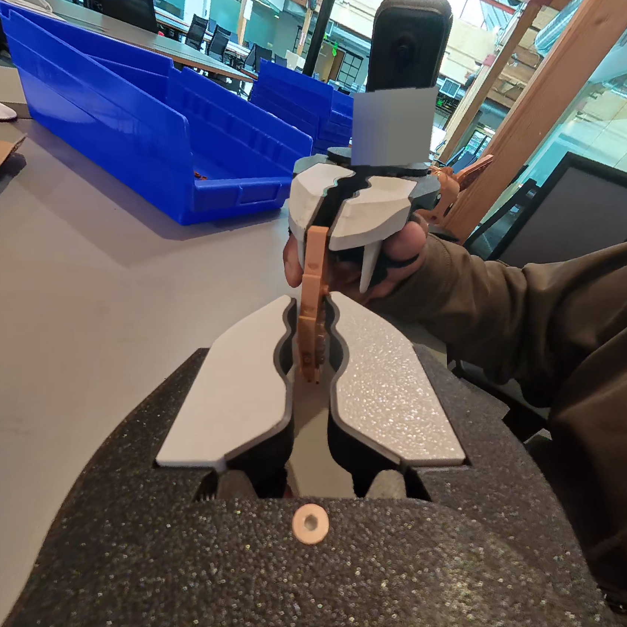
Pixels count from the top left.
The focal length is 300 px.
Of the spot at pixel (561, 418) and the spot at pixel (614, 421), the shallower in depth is the spot at pixel (614, 421).
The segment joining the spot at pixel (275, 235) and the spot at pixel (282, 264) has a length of 6.6 centimetres.
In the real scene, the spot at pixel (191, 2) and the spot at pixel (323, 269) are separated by 744.4 centimetres, point to point.
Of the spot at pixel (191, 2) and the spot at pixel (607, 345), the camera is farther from the spot at pixel (191, 2).
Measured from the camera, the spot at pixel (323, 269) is 13.0 centimetres away.
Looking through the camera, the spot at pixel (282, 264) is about 33.8 centimetres away.
